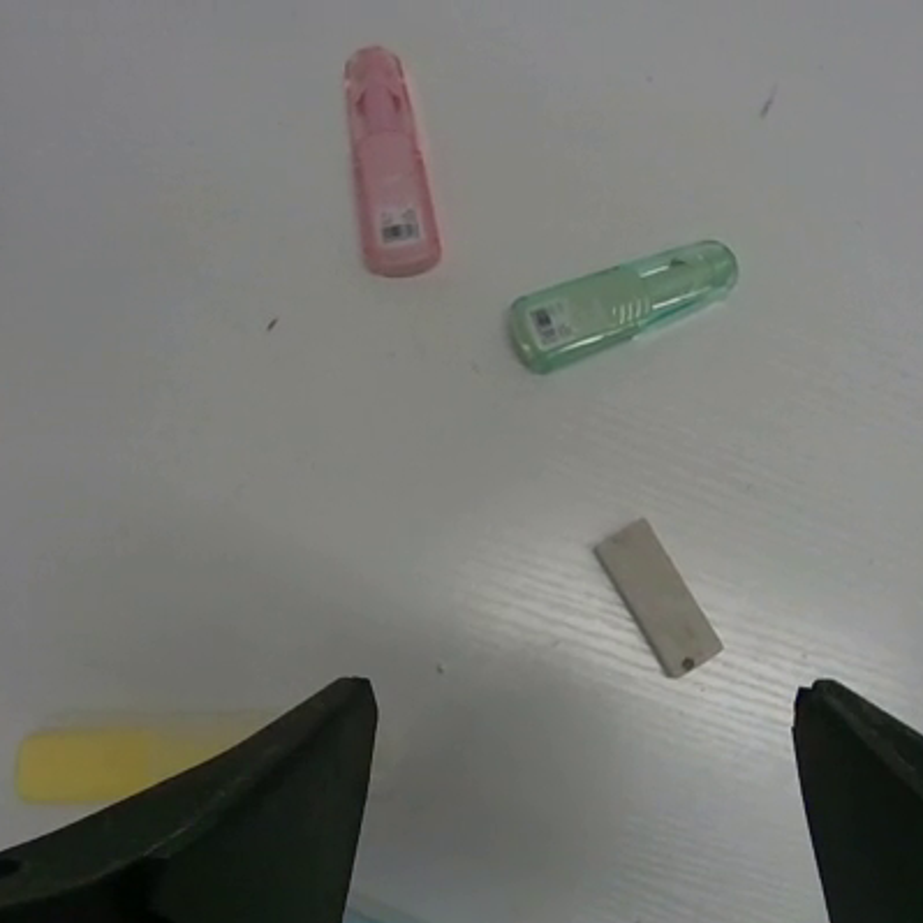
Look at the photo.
<question>What's the distance between the gripper's fingertips and the green pen at (565, 322) in m? Reply in plain English.</question>
<answer>Distance from the fingertips to the green pen at (565, 322): 0.202 m.</answer>
<question>What forward advance puts the fingertips level with the pink stubby plastic marker at (394, 197) in m? Reply in plain English.</question>
<answer>Along where the gripper points, the separation between its tips and the pink stubby plastic marker at (394, 197) is 0.227 m.</answer>
<question>right of the claw: the pink stubby plastic marker at (394, 197)?</question>
<answer>No</answer>
<question>Along the viewing direction, how far away is the small eraser at (641, 572) in m? Reply in plain English.</question>
<answer>From where the picture was taken, the small eraser at (641, 572) is about 0.318 m away.</answer>
<question>How far is the small eraser at (641, 572) displaced sideways from the gripper fingers in m? Reply in plain English.</question>
<answer>To be in line with the small eraser at (641, 572), the fingertips should slide 0.019 m right.</answer>
